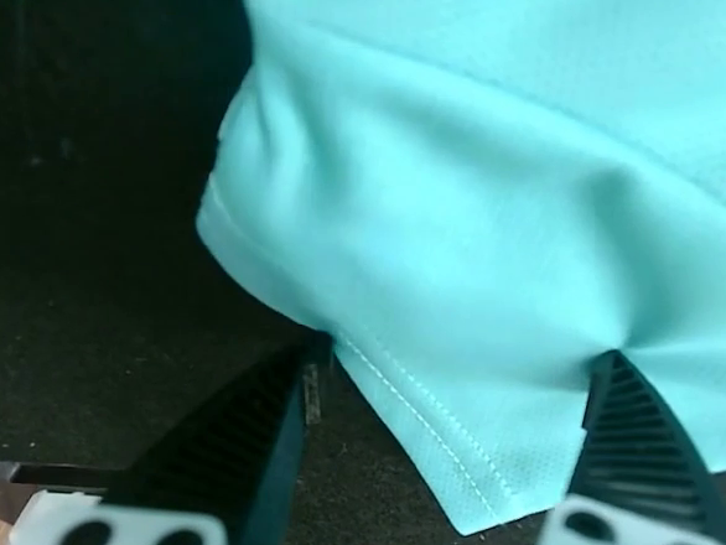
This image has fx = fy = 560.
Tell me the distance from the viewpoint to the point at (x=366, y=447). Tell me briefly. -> The depth of the point at (x=366, y=447) is 15.5 centimeters.
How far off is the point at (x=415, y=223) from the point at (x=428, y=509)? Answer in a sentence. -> Taking depth into account, the point at (x=428, y=509) and the point at (x=415, y=223) are 11.0 centimeters apart.
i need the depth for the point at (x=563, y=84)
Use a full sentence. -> The camera's distance to the point at (x=563, y=84) comes out to 8.2 centimeters.
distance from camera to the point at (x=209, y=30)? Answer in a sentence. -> Measured from the camera, the point at (x=209, y=30) is 8.4 centimeters away.
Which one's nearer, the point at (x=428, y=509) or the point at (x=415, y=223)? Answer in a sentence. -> Looking at the point at (x=428, y=509) and the point at (x=415, y=223), the camera sits closer to the point at (x=415, y=223).
